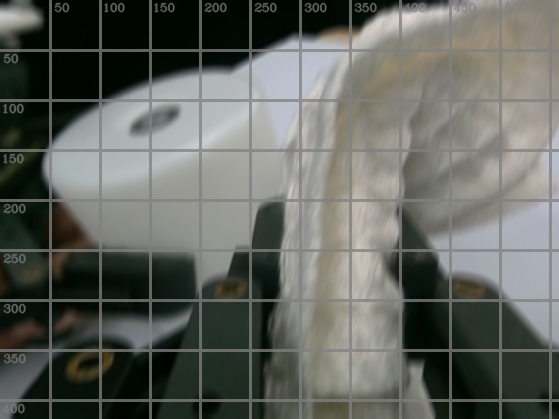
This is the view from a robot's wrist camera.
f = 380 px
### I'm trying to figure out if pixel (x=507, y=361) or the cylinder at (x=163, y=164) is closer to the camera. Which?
Pixel (x=507, y=361) is closest.

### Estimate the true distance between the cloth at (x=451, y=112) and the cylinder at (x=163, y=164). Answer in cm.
Looks like 9.0 centimetres.

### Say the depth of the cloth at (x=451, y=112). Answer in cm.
10.0 centimetres or so.

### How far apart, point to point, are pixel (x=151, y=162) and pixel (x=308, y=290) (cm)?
Estimated: 8.3 centimetres.

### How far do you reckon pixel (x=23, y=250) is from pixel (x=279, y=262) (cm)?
Just about 11.5 centimetres.

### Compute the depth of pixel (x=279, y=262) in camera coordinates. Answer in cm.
I'd say 7.9 centimetres.

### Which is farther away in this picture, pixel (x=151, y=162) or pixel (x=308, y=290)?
Pixel (x=151, y=162) is deeper.

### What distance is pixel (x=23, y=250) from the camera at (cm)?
Roughly 14.4 centimetres.

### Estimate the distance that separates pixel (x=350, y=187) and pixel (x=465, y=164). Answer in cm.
Straight line: 5.3 centimetres.

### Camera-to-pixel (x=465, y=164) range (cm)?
About 11.3 centimetres from the camera.

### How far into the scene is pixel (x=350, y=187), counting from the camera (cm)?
Around 8.1 centimetres.

